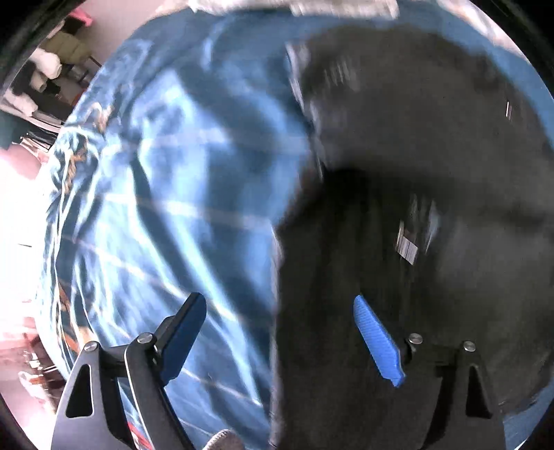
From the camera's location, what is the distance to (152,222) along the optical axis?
192mm

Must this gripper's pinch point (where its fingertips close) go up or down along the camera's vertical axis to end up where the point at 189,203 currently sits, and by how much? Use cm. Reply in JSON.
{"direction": "up", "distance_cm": 6.2}

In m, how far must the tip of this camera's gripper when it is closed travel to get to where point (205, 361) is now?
0.12

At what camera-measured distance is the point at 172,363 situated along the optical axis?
65 millimetres

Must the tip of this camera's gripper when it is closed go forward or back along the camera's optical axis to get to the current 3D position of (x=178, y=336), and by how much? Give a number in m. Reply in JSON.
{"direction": "back", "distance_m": 0.056}

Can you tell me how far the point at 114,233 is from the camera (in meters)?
0.21

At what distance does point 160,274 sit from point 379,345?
0.20 meters

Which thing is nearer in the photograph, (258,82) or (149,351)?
(149,351)

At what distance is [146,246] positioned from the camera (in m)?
0.19

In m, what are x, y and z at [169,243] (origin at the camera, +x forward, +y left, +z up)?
(0.183, 0.105, -0.010)

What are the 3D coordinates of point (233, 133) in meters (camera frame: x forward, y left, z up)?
(0.168, 0.040, 0.088)

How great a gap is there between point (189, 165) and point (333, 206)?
136 mm

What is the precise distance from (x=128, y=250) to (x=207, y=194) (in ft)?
0.43

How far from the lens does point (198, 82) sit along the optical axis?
0.571ft

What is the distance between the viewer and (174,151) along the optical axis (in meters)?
0.19

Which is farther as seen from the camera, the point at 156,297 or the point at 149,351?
the point at 156,297

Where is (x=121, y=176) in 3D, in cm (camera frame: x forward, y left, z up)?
(21.5, 20.7, 7.5)

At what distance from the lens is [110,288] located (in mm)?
208

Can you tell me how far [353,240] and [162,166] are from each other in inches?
7.78

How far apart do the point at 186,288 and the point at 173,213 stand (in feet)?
0.24

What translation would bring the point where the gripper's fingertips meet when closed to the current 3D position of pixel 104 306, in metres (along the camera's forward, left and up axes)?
(0.077, 0.246, -0.068)

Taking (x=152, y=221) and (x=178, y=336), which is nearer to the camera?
(x=178, y=336)

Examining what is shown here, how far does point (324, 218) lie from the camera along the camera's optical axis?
16.1 centimetres

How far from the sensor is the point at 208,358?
0.17 meters

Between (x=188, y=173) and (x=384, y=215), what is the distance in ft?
0.58
